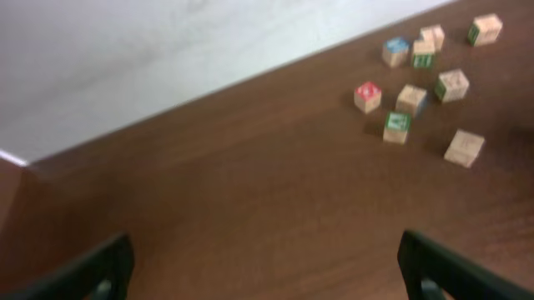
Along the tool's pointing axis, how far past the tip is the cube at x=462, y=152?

231 millimetres

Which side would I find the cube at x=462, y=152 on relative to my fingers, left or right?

right

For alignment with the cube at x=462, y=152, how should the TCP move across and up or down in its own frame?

right: 245 millimetres and down: 79 millimetres

